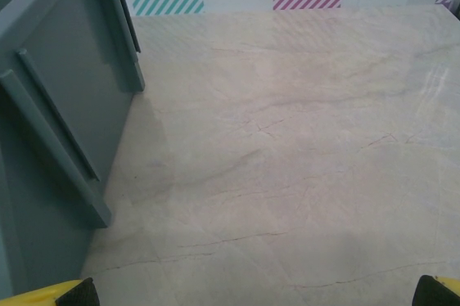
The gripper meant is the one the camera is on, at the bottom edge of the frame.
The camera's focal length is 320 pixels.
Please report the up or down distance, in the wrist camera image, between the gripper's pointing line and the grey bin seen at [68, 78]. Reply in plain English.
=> Around 4.4 cm up, I think.
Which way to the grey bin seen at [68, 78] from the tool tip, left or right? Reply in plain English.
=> Going by the photo, left.
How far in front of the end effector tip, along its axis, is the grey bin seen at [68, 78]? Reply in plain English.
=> 10.2 cm ahead.
